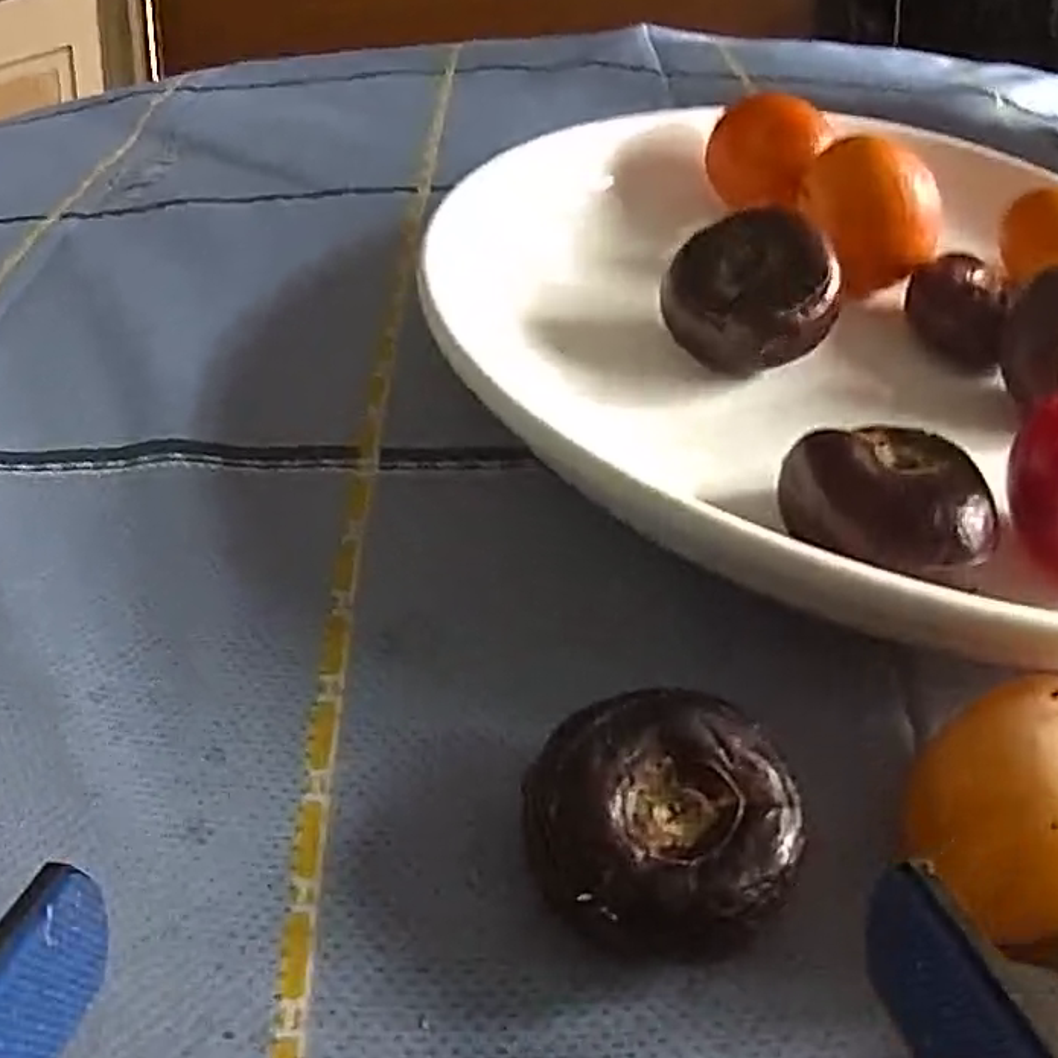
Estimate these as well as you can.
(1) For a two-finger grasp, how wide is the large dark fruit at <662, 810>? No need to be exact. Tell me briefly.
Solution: My estimate is 4 cm.
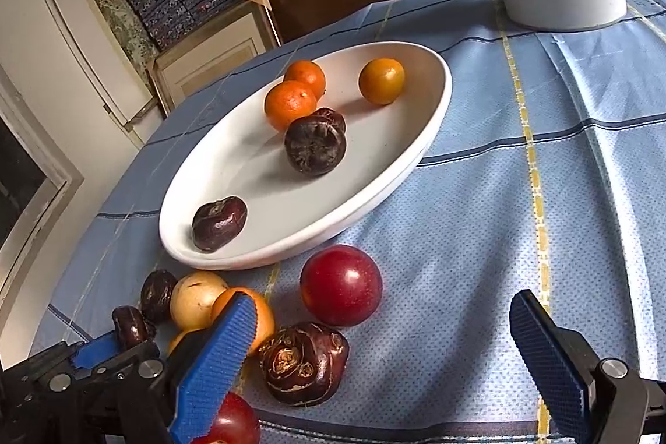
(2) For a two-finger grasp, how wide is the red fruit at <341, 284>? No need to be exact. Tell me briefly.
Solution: My estimate is 4 cm.
